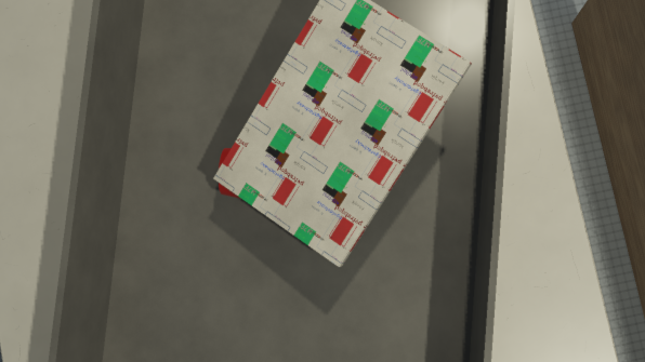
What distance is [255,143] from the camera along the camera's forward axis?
0.754m

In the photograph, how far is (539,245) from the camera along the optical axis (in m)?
0.797

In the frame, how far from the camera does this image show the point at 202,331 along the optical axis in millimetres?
812

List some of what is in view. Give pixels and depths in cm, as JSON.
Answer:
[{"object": "book", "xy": [341, 121], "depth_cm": 72.8}]

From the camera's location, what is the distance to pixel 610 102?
5.299 ft

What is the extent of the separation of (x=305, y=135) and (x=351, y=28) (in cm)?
11.0

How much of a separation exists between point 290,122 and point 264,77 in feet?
0.400

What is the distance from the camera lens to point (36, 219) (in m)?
0.848

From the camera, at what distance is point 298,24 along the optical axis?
0.852 m

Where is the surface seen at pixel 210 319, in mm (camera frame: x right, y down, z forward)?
(-119, 147, 813)

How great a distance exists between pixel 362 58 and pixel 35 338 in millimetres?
459

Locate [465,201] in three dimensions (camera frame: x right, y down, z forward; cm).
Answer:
(15.3, 2.2, 80.8)

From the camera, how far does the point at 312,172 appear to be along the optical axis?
73.6 centimetres

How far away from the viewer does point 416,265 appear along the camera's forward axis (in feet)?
2.633
